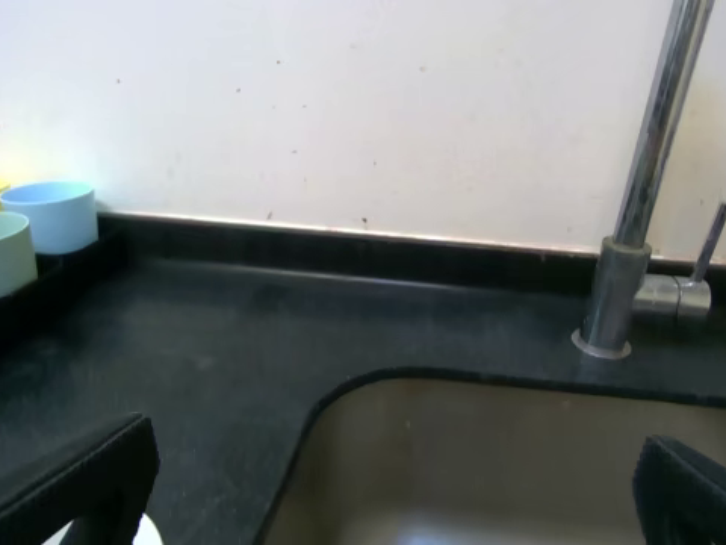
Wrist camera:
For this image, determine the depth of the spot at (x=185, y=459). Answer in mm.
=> 300 mm.
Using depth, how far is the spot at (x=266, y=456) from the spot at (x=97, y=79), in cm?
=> 40.7 cm.
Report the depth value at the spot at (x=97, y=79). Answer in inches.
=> 19.5 in.
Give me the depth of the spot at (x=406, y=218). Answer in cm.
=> 49.7 cm.
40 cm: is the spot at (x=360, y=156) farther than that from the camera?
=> Yes.
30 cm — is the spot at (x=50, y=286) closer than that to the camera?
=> No.
